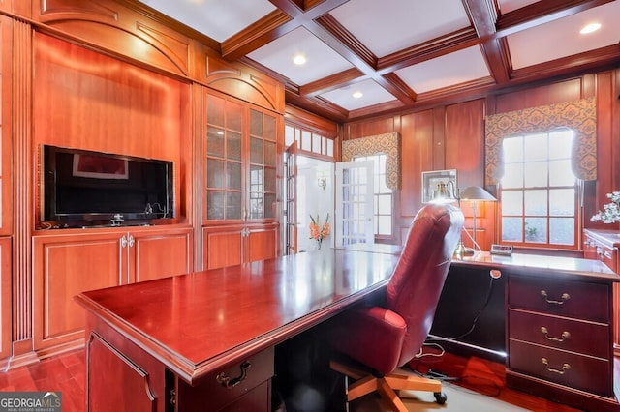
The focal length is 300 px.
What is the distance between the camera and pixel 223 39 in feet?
9.89

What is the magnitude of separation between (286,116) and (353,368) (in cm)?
362

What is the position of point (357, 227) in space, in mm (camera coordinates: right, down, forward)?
(824, 375, 5086)

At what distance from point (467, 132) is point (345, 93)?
6.01 ft

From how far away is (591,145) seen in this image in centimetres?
330

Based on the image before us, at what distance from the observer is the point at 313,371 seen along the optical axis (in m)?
1.53

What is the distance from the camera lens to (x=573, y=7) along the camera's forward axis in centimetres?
229

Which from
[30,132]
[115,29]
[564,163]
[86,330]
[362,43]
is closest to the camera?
[86,330]

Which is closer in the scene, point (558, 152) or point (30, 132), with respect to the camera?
point (30, 132)

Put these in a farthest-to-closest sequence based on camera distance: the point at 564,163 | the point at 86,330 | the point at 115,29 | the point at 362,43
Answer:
1. the point at 564,163
2. the point at 362,43
3. the point at 115,29
4. the point at 86,330

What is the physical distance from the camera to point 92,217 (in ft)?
7.95

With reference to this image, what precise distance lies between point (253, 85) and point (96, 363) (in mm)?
3196

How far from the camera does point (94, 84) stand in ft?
8.33

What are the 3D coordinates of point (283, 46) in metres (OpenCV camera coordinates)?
(-0.28, -1.66, 3.08)

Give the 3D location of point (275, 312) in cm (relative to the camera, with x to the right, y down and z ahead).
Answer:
(-11, 33, 91)

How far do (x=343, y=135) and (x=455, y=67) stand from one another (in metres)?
2.28

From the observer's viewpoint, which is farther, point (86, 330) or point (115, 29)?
point (115, 29)

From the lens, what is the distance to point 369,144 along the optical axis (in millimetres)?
5059

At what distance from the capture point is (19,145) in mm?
2014

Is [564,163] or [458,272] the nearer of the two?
[458,272]

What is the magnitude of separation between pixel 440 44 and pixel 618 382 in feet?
9.78

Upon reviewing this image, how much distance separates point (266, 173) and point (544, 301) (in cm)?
297

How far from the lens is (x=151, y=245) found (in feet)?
8.79
